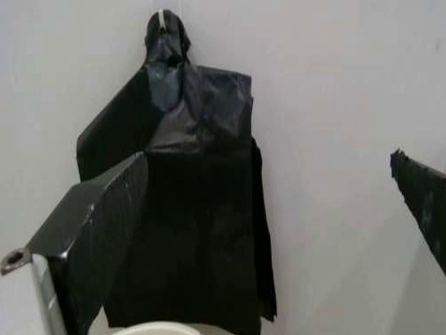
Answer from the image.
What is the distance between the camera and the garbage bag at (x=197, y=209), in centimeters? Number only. 46.8
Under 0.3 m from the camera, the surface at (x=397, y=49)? no
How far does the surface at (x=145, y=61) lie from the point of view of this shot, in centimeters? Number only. 47.5
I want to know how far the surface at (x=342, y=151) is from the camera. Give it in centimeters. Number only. 50.4
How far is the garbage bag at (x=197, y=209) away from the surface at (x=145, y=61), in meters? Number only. 0.199
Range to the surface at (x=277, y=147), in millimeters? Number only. 514
